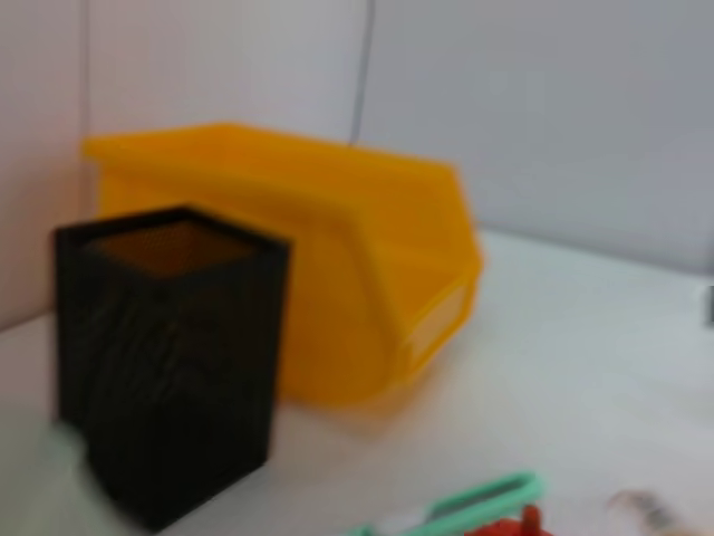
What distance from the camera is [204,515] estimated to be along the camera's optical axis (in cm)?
29.4

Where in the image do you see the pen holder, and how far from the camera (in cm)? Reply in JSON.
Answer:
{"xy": [169, 357], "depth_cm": 25.7}

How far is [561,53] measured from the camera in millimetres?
693

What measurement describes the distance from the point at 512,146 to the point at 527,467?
1.497ft

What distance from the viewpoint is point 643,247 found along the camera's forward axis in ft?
2.329

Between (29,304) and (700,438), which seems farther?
(29,304)

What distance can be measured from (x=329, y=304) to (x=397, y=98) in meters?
0.477

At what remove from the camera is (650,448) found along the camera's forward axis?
0.382 metres

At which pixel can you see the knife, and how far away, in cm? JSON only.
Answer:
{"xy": [469, 508], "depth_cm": 30.4}

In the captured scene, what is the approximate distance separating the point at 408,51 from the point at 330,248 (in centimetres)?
48.0

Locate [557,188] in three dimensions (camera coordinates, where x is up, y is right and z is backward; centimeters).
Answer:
(8.8, 22.1, -72.8)

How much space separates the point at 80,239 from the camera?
0.288 m

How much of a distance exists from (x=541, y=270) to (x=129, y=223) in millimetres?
437

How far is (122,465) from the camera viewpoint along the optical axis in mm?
280

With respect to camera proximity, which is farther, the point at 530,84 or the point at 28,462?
the point at 530,84

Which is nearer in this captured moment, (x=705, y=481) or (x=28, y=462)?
(x=28, y=462)

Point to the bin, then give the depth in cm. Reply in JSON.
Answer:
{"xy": [336, 280], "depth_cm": 34.5}

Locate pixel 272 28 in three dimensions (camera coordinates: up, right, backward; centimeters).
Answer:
(21.5, -6.8, -60.8)

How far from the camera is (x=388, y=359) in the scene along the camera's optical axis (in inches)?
13.35

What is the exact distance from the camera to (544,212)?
2.424 feet
